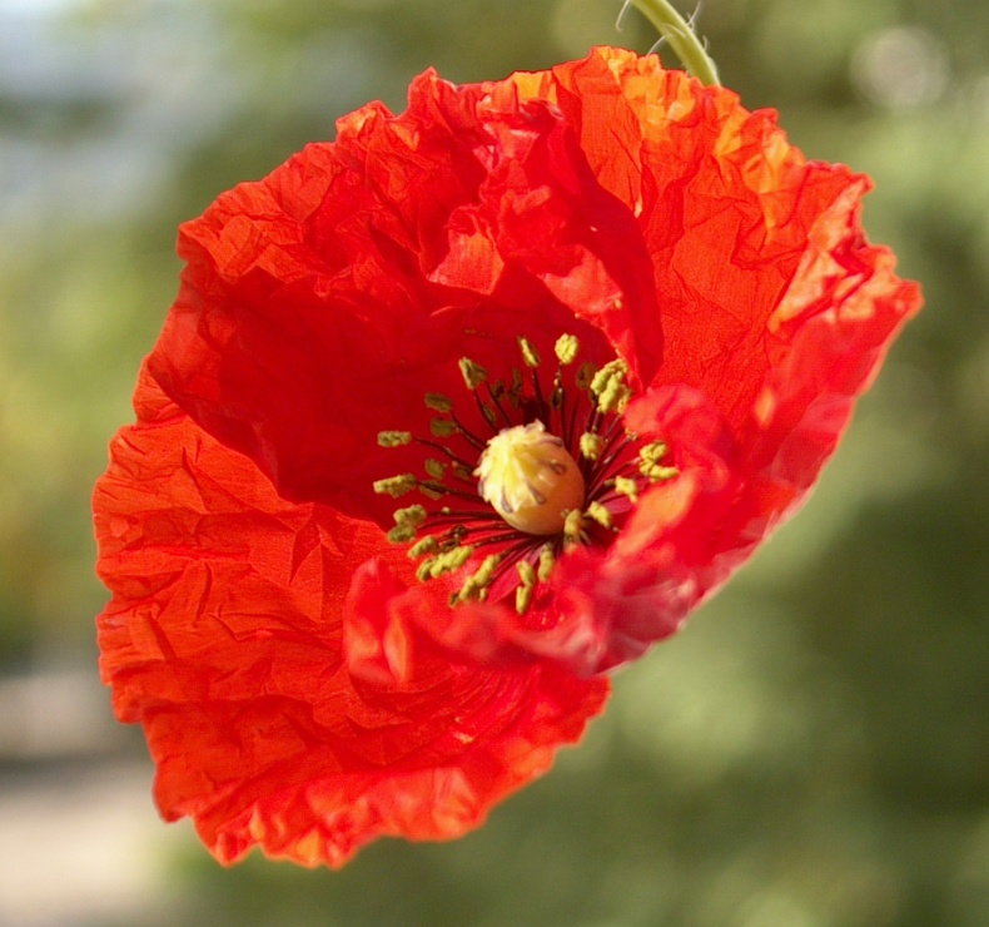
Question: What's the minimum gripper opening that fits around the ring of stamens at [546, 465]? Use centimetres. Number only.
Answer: 2.3

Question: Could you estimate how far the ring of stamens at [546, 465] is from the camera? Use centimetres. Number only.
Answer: 17.2

